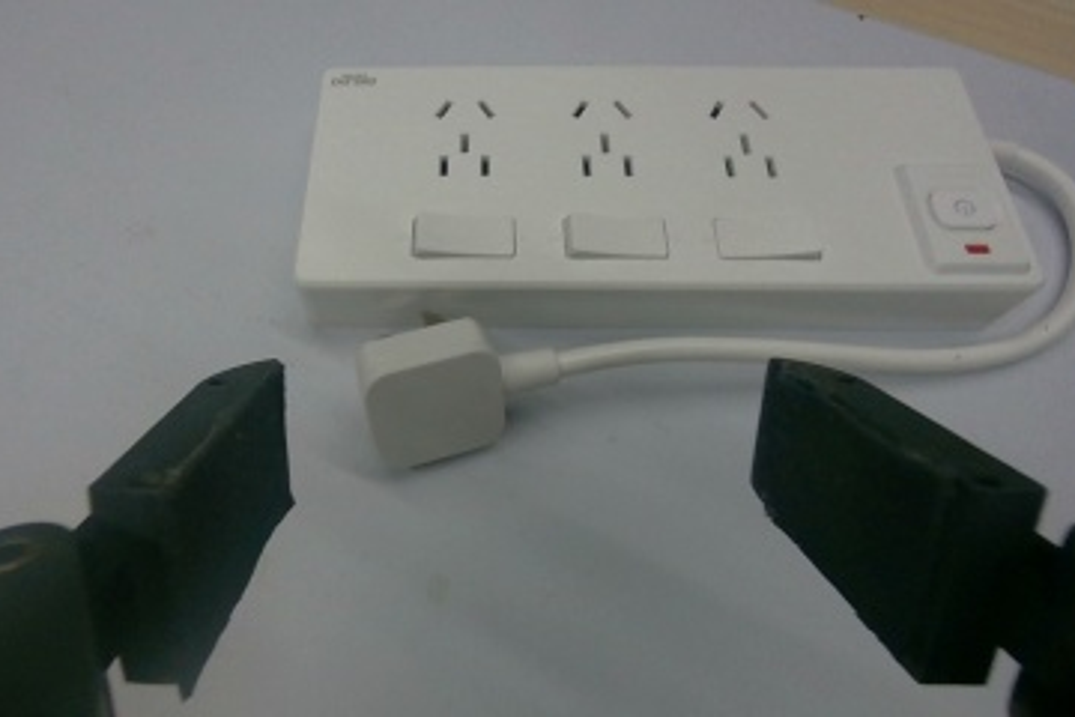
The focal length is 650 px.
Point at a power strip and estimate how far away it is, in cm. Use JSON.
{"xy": [643, 186], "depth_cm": 19.6}
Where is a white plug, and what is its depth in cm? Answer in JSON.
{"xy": [428, 389], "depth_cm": 16.4}
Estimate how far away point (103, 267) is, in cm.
21.5
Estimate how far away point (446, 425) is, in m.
0.172
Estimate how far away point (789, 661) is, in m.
0.163
